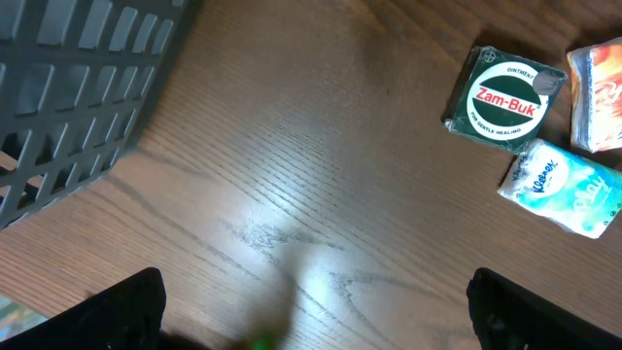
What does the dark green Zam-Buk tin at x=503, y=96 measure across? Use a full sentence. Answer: The dark green Zam-Buk tin at x=503, y=96 is approximately 0.065 m in width.
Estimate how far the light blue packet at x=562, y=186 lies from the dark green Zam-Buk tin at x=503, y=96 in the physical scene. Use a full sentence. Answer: The real-world distance between the dark green Zam-Buk tin at x=503, y=96 and the light blue packet at x=562, y=186 is approximately 0.080 m.
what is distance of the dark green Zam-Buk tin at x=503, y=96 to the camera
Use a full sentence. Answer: The camera sees the dark green Zam-Buk tin at x=503, y=96 at a depth of 0.227 m.
